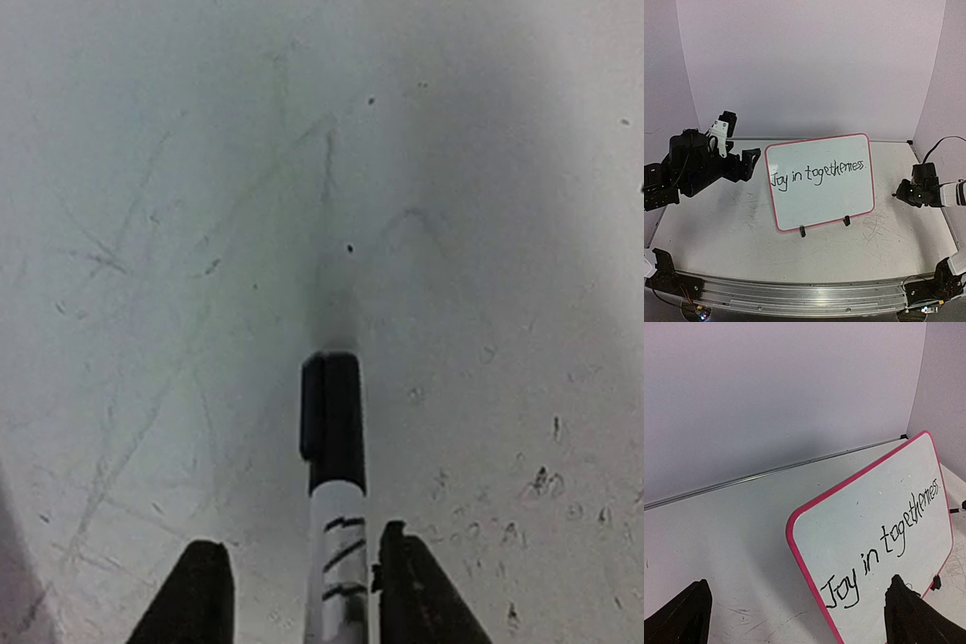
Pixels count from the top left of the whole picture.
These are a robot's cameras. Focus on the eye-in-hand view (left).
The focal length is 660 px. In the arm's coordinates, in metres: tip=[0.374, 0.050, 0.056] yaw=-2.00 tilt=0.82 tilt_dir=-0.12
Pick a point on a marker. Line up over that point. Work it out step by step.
Marker: pixel (334, 446)
Going straight down, the gripper lands at: (392, 522)
Offset right in the image ~ -0.010 m
Offset up in the image ~ 0.020 m
Image right, in the arm's axes = (cos(yaw), sin(yaw)) = (cos(-2.00), sin(-2.00)) = (-0.416, -0.909)
Image up, in the arm's axes = (-sin(yaw), cos(yaw)) = (0.909, -0.416)
Move = offset right * image right + offset up * image up = -0.010 * (-0.416, -0.909) + 0.020 * (0.909, -0.416) = (0.022, 0.001) m
Target = tip + move = (0.374, 0.050) + (0.022, 0.001) = (0.396, 0.051) m
Distance to move = sqrt(0.022**2 + 0.001**2) = 0.022 m
Lined up before moving (within 0.02 m)? 0.022 >= 0.02, so no
